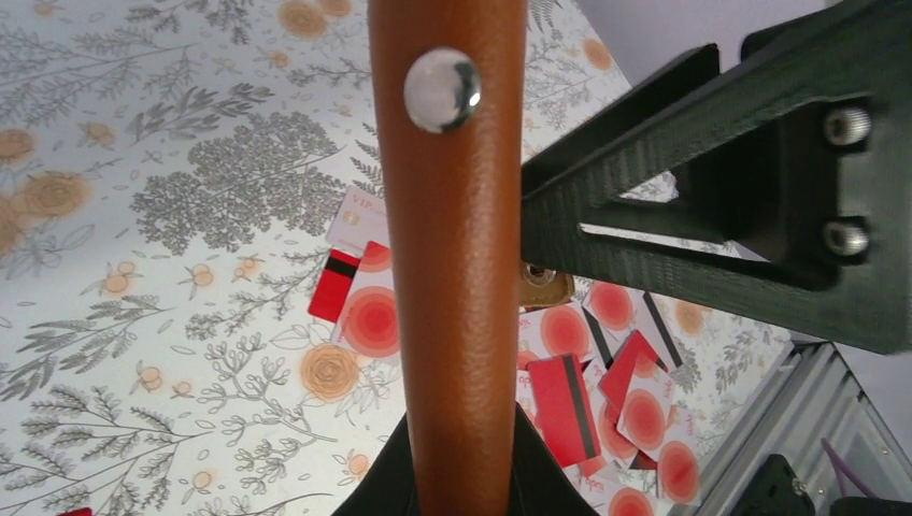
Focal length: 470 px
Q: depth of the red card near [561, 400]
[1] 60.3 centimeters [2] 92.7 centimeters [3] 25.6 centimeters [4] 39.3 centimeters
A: [4] 39.3 centimeters
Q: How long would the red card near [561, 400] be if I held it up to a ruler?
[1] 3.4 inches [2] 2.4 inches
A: [1] 3.4 inches
